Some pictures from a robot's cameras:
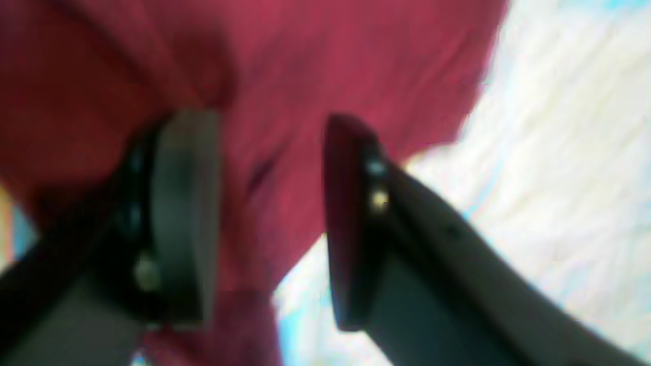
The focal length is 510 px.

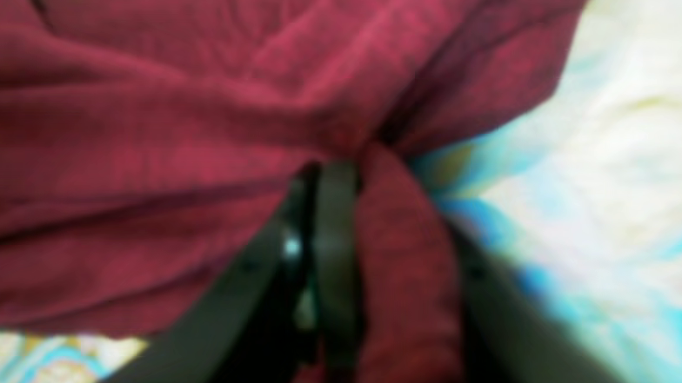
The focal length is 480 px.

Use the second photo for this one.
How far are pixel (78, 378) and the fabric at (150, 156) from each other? 9.6 cm
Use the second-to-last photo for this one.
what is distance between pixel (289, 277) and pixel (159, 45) 9.3 cm
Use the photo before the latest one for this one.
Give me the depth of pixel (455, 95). 20.4 cm
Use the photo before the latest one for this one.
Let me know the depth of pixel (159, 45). 14.4 cm
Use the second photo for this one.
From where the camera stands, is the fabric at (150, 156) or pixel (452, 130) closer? pixel (452, 130)
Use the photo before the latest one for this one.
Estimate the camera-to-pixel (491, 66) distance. 21.0 cm
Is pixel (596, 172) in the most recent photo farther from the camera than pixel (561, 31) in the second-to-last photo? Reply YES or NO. NO
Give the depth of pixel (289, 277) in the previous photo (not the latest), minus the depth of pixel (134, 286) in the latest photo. 3.1 cm
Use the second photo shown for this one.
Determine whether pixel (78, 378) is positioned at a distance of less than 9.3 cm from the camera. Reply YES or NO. NO
